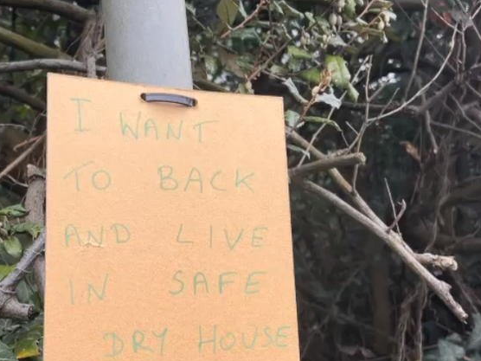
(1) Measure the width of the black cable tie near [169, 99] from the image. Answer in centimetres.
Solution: 0.8 cm
